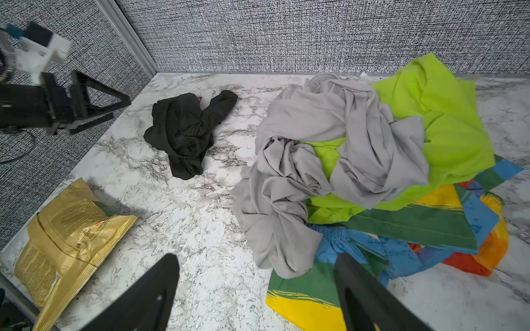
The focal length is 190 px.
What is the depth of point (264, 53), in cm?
60.0
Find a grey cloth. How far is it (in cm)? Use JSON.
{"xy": [330, 109], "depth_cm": 33.6}
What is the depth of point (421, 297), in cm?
25.3
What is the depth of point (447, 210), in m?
0.27
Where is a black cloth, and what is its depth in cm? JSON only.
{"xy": [179, 133], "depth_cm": 44.8}
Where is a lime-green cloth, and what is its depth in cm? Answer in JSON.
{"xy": [424, 91], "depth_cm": 28.4}
